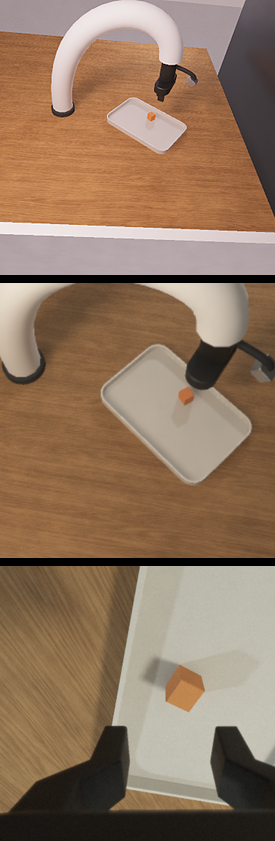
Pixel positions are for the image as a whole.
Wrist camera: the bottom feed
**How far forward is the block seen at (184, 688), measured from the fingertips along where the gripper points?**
About 85 millimetres.

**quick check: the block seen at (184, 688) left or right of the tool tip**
Right.

